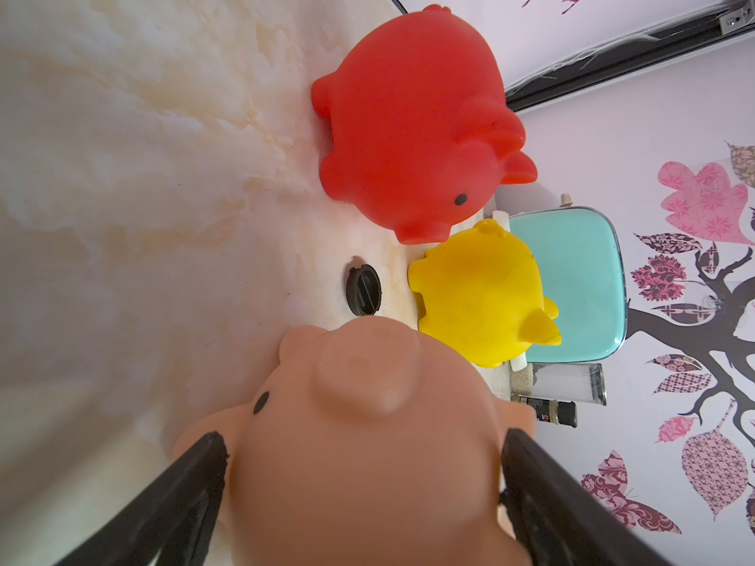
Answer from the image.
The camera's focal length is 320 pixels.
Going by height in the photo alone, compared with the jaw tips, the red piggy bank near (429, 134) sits higher.
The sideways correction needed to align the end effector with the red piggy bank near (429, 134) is 3.4 cm right.
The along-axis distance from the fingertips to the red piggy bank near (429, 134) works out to 10.2 cm.
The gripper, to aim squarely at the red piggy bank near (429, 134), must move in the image up.
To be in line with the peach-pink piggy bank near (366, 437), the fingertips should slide 0.2 cm right.
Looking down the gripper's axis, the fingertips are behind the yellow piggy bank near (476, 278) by 16.2 cm.
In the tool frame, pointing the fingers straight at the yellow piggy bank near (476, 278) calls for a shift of 9.5 cm right and 3.1 cm down.
